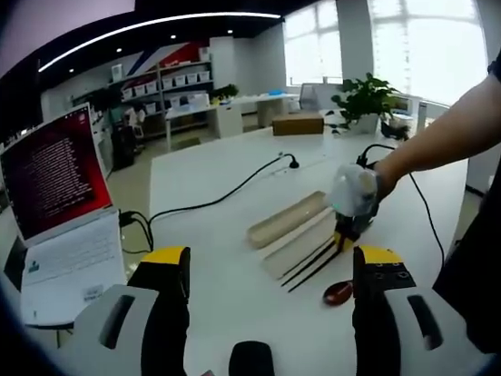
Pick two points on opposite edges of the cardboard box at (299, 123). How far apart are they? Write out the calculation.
Real span ≈ 29.7 cm
Endpoints: (272, 125), (323, 123)
Span in pixels = √((323 − 272)² + (125 − 123)²) = 51 px
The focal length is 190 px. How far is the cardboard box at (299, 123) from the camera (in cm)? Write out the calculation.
Distance = focal length × real span / span in pixels = 190 × 29.7 / 51 = 110.6 cm
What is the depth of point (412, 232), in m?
0.361
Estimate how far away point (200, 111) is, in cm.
276.8
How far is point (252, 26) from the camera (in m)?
4.853
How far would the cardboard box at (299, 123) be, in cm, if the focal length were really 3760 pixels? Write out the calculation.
Distance = focal length × real span / span in pixels = 3760 × 29.7 / 51 = 2189.6 cm
